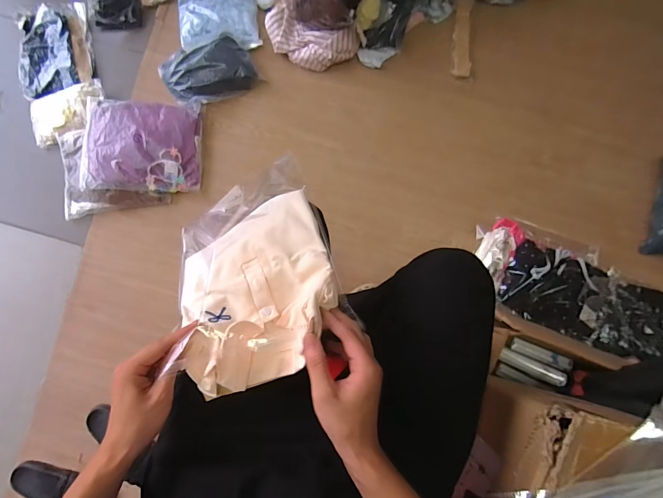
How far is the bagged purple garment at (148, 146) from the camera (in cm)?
98.1
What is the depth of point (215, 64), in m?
0.968
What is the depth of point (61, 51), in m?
1.008
